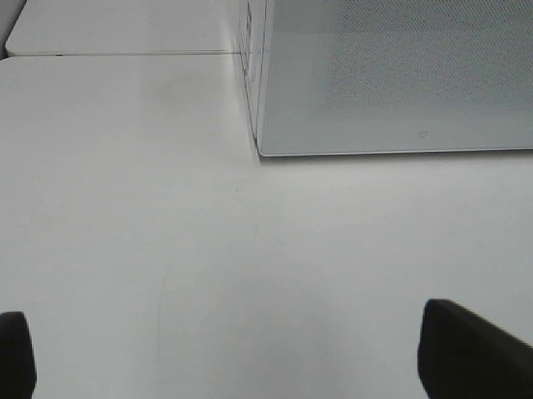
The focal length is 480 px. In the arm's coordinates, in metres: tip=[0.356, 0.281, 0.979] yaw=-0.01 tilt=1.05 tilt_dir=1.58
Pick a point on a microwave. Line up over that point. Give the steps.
Microwave: at (399, 78)
Where the gripper would land: below the picture
Gap right in the picture: about 0.173 m
Gap up in the picture: about 0.347 m
Picture right, in the arm's axes = (cos(yaw), sin(yaw)) = (cos(-0.01), sin(-0.01)) = (1.000, -0.010)
Picture up, in the arm's axes = (-sin(yaw), cos(yaw)) = (0.010, 1.000)
Move = gap right * picture right + gap up * picture up = 0.173 * (1.000, -0.010) + 0.347 * (0.010, 1.000) = (0.176, 0.345) m
Target = tip + move = (0.356, 0.281) + (0.176, 0.345) = (0.532, 0.626) m
Distance to move = sqrt(0.176^2 + 0.345^2) = 0.387 m
Lined up to begin with (within 0.02 m)? 0.387 >= 0.02, so no
